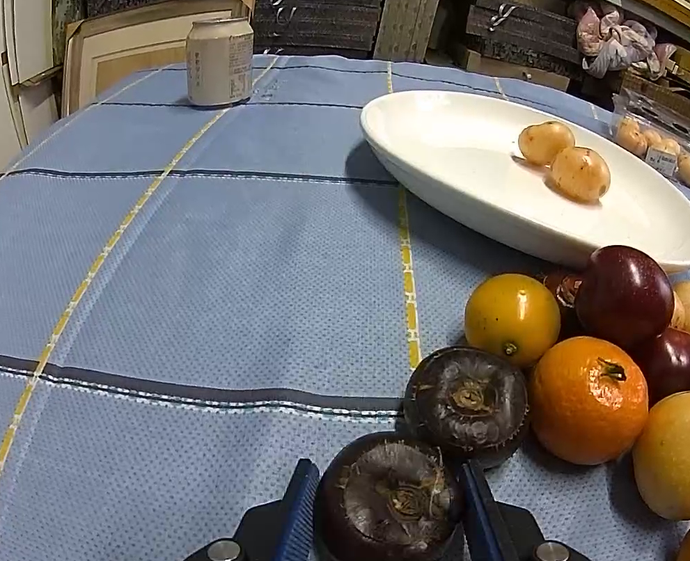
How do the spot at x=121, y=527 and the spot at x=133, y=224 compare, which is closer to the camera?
The spot at x=121, y=527
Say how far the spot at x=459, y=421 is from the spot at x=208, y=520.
Around 3.2 inches
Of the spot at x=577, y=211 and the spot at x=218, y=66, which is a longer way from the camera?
The spot at x=218, y=66
